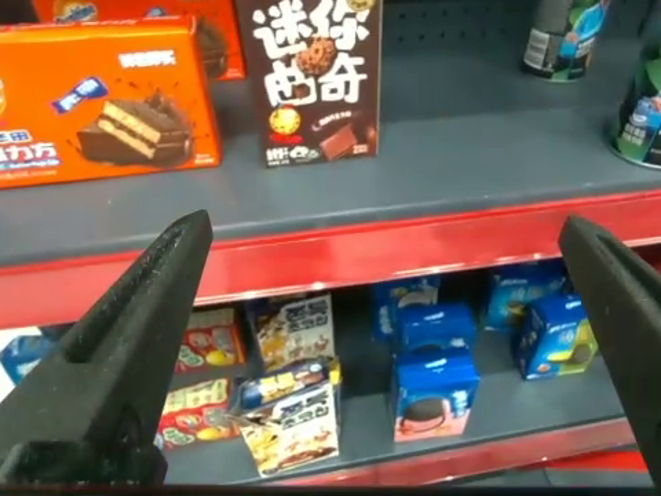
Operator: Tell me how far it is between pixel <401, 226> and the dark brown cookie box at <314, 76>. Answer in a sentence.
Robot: The vector from pixel <401, 226> to the dark brown cookie box at <314, 76> has a length of 119 millimetres.
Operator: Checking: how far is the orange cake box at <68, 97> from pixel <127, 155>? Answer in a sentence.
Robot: Between the orange cake box at <68, 97> and pixel <127, 155>, the distance is 52 millimetres.
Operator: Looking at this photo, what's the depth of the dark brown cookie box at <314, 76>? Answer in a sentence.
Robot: The depth of the dark brown cookie box at <314, 76> is 313 millimetres.
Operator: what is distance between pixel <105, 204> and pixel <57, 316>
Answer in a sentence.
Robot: The distance separating pixel <105, 204> and pixel <57, 316> is roughly 83 millimetres.
